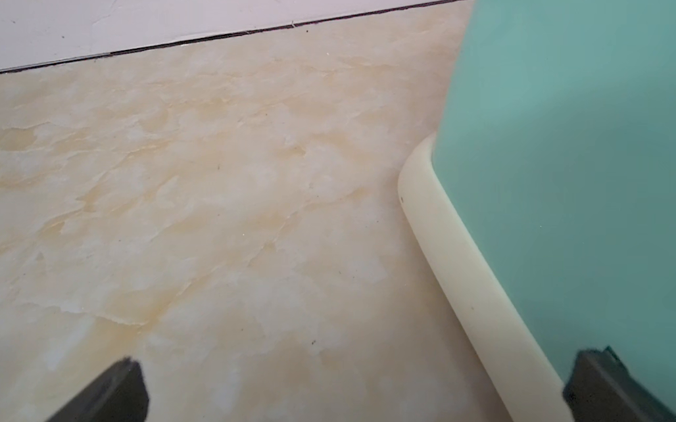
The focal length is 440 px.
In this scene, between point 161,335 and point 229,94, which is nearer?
point 161,335

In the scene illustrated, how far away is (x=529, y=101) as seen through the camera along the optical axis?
136 mm

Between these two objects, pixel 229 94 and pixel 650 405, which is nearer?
pixel 650 405

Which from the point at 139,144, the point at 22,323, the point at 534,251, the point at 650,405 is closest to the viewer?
the point at 650,405

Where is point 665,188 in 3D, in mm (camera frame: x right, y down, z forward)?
(77, -5, 101)

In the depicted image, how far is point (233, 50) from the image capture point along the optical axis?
1.370ft

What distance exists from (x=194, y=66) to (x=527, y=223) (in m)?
0.346

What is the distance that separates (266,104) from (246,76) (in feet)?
0.164

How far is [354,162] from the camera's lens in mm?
300

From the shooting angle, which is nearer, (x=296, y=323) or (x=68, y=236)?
(x=296, y=323)

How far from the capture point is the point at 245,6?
17.71 inches

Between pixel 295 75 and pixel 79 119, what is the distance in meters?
0.176

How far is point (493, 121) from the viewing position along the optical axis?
0.155m

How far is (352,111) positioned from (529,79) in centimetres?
21.2

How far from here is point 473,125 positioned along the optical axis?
0.547ft

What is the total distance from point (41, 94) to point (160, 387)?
29.9cm

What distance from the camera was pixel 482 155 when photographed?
16.6 centimetres

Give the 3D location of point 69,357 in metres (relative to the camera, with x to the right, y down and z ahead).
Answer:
(-0.126, 0.061, 0.229)

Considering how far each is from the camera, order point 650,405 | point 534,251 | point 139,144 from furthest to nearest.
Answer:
1. point 139,144
2. point 534,251
3. point 650,405

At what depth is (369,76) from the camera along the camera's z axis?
371 millimetres

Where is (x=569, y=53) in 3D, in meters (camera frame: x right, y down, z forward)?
(0.066, -0.042, 0.117)

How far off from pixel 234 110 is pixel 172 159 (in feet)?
0.208

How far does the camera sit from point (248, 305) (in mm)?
238
